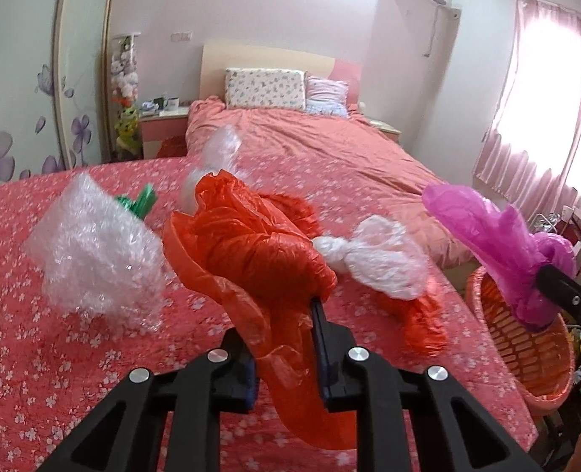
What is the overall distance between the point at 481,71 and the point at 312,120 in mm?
2099

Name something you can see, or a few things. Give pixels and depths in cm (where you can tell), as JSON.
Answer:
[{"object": "knotted whitish bag", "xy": [379, 256], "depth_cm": 24.0}, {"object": "flowered cloth", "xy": [36, 367]}, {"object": "red bag", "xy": [256, 256], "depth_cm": 9.7}]

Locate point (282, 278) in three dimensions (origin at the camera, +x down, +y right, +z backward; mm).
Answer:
(17, -3, -103)

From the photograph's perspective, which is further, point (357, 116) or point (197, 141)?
point (357, 116)

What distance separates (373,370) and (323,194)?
34.3 cm

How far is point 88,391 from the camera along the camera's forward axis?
0.399ft

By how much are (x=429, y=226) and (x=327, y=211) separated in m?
0.675

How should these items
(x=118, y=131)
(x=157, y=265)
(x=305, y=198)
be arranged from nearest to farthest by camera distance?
(x=157, y=265) < (x=305, y=198) < (x=118, y=131)

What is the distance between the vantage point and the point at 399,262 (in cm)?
23.2

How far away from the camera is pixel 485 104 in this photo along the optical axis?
6.200 feet

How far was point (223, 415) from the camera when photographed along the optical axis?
0.139m

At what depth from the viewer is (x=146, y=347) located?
0.166 m

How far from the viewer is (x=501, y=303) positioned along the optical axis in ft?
1.217

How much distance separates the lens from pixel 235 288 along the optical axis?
0.304 feet

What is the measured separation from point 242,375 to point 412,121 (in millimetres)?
3431

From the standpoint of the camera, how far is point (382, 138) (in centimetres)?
184.0

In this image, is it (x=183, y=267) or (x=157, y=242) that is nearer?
(x=183, y=267)

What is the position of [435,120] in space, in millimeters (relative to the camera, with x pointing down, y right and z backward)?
(-1420, 1767, -2606)
